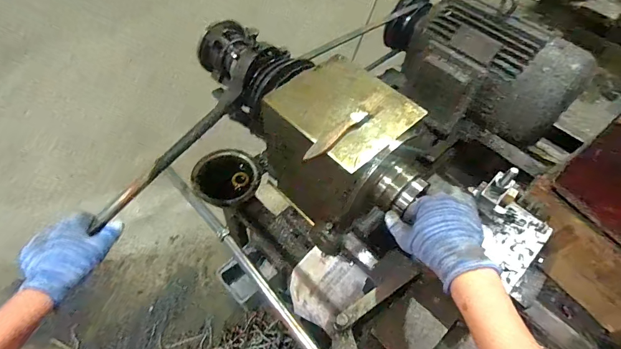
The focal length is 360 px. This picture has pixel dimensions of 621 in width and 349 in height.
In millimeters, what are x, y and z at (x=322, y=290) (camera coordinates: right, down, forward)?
(22, 207, 637)

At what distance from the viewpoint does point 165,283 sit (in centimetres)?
137.1

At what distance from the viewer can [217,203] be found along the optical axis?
69.8cm

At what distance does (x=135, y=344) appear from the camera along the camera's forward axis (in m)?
1.241

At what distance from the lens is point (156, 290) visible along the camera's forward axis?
135.6cm

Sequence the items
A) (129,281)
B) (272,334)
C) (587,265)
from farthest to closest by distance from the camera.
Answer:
(129,281)
(272,334)
(587,265)

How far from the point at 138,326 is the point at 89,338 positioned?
161 mm

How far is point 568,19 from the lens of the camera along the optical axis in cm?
109.5

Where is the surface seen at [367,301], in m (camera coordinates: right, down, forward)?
(0.075, 0.166, 0.463)

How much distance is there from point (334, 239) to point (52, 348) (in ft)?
3.932

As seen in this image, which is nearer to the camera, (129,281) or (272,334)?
(272,334)

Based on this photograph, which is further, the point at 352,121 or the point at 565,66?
the point at 565,66

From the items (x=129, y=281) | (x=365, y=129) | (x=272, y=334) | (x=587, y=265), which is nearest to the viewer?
(x=365, y=129)

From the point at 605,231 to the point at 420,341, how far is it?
1.125 ft

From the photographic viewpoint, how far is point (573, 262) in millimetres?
609

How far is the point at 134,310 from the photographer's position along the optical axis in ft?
4.276

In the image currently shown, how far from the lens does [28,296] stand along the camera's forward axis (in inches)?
15.02

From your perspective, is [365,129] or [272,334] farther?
[272,334]

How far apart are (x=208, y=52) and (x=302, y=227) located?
36.9 cm

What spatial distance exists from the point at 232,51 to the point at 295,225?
0.343 metres

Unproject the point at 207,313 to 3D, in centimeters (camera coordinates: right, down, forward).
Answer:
(-37.4, 50.7, 129.1)

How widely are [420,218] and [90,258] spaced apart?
1.311 ft

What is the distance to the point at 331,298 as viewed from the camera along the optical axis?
2.056 feet
